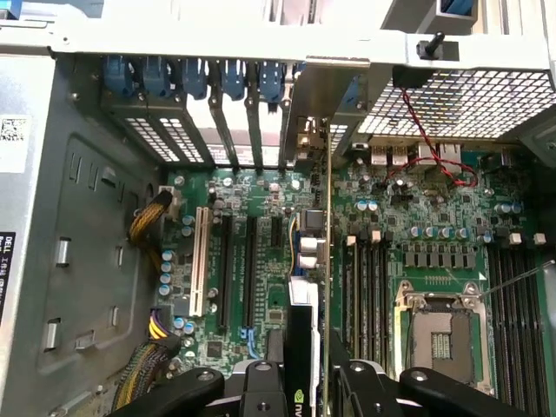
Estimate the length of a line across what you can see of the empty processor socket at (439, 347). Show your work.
Real size ≈ 5.0 cm
Edge pixels: (410, 347), (471, 347)
Size in pixels = 471 - 410 = 61 px
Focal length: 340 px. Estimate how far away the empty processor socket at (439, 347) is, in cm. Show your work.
Distance from the camera = focal length × real size / size in pixels = 340 × 5.0 / 61 = 27.9 cm
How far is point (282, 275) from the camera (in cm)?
28.3
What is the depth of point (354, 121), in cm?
20.0
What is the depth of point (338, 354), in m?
0.11
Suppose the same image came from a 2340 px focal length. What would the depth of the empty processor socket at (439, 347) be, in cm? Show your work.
Distance from the camera = focal length × real size / size in pixels = 2340 × 5.0 / 61 = 191.8 cm
